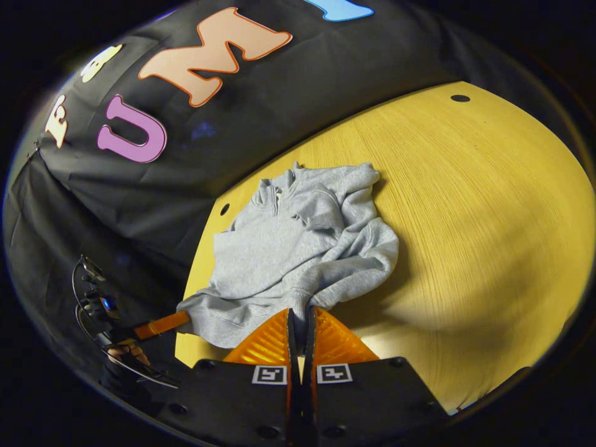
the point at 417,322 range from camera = 17cm
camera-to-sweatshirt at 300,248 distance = 29cm
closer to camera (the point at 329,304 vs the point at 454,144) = the point at 329,304
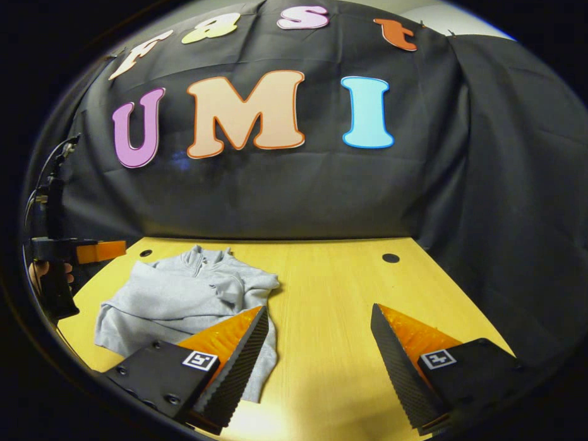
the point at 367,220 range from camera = 66cm
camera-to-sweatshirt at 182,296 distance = 40cm
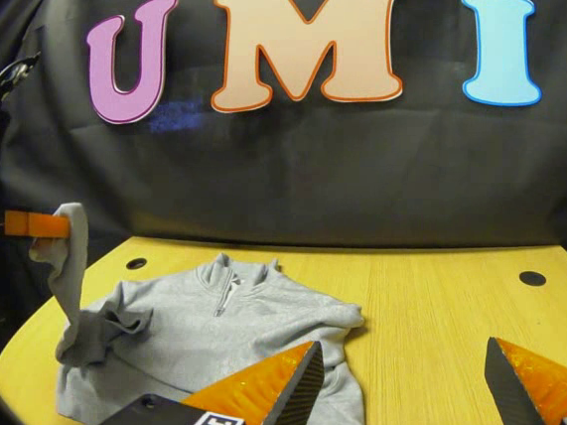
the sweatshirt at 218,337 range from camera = 44cm
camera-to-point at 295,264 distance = 66cm
